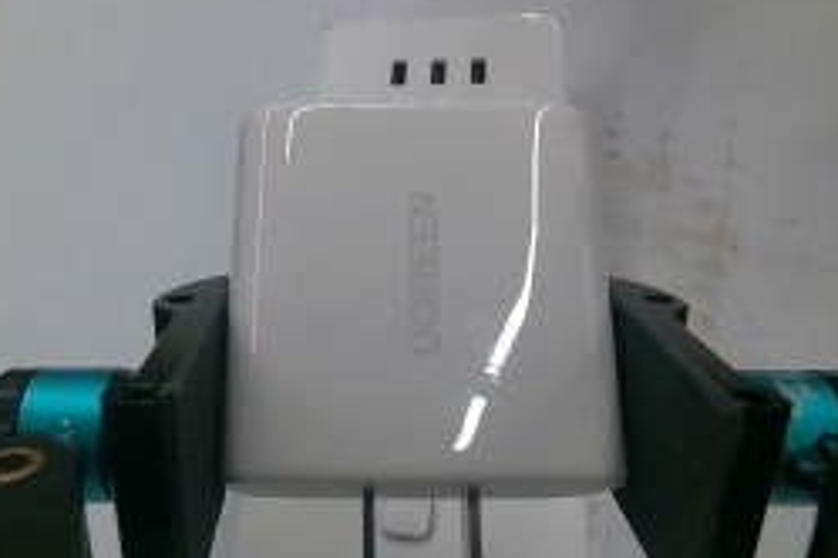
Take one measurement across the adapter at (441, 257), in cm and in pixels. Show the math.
Real span: about 4.8 cm
Edge pixels: (233, 257), (597, 257)
Span in pixels = 597 - 233 = 364 px
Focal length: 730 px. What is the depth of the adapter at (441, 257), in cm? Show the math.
Depth = focal length * real span / span in pixels = 730 * 4.8 / 364 = 9.6 cm
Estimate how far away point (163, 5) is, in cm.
34.7
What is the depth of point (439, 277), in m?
0.094
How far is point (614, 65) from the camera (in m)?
0.289
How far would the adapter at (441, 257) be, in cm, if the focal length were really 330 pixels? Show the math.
Depth = focal length * real span / span in pixels = 330 * 4.8 / 364 = 4.4 cm
